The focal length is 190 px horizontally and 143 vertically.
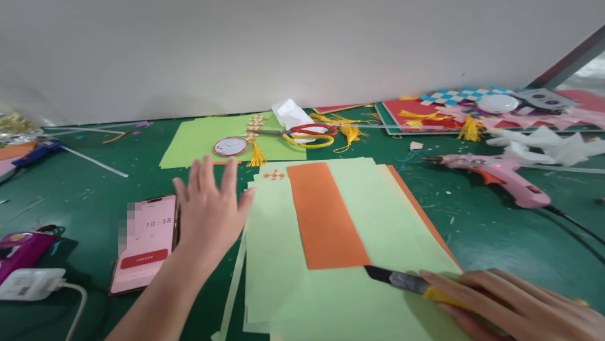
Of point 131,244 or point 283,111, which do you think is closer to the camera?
point 131,244

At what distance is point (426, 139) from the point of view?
420 mm

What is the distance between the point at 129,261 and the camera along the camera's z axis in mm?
226

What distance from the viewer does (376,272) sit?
0.246m

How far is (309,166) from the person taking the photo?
36.5cm

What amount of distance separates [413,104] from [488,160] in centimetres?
23.0

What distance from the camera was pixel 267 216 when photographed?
0.954ft

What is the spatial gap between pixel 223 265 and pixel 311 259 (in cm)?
11.2

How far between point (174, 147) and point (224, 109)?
0.204 metres

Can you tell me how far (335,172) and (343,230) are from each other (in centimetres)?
12.7

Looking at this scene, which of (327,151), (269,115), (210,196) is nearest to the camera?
(210,196)

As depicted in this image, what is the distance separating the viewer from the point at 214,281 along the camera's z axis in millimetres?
226

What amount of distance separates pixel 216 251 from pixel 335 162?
0.268m

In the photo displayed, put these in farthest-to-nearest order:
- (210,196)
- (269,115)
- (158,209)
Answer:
(269,115) > (158,209) > (210,196)

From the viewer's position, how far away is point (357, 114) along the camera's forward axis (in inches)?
19.47

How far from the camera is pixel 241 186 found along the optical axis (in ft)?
1.081

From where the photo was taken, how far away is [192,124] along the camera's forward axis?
0.464 meters

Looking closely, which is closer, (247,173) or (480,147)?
(247,173)

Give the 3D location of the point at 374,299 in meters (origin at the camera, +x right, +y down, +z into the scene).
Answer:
(0.073, 0.181, 0.228)

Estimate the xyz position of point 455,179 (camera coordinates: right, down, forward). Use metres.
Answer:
(0.237, 0.017, 0.355)

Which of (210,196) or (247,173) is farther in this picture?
(247,173)

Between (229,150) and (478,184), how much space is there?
430 mm

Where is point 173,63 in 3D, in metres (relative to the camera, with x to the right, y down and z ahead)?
(-0.383, -0.421, 0.504)
